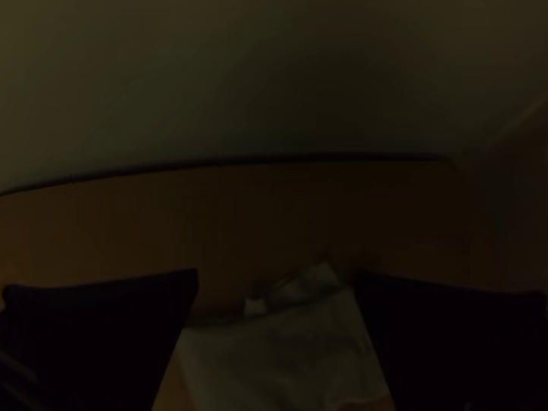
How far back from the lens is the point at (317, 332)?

About 35.2 cm.

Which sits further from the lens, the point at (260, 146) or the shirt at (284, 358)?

The point at (260, 146).

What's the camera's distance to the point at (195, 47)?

About 24.7 cm.

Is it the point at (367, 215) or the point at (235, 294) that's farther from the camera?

The point at (367, 215).

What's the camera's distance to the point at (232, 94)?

About 33.5 cm.

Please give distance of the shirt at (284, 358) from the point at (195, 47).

About 41.3 cm.

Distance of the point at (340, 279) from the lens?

About 41.0 cm.

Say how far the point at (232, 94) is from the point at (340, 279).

About 32.8 cm.

